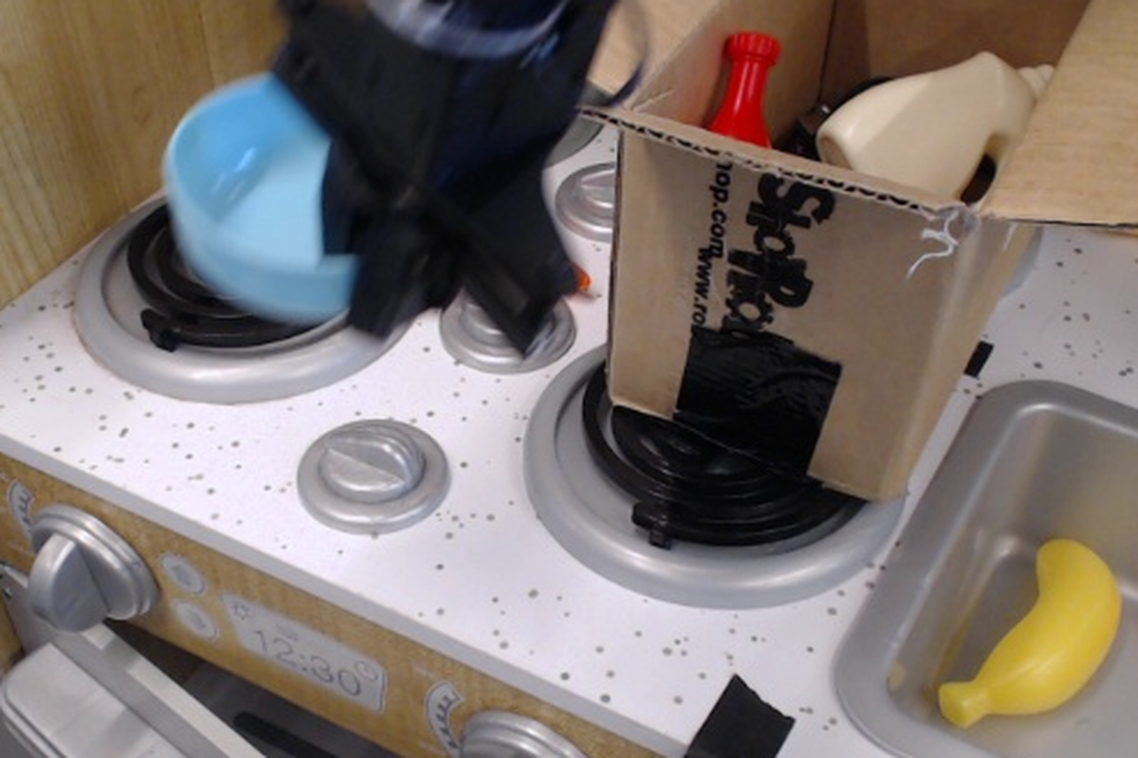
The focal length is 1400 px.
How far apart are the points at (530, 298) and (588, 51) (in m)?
0.06
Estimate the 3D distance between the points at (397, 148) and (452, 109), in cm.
2.3
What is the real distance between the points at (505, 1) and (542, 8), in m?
0.01
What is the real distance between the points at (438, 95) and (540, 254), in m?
0.04
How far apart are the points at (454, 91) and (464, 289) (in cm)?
5.5
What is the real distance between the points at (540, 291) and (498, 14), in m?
0.06
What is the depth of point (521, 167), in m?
0.32
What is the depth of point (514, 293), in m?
0.32
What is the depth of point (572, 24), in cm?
29.6
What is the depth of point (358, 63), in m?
0.32
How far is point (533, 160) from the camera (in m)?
0.32
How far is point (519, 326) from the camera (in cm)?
31.8
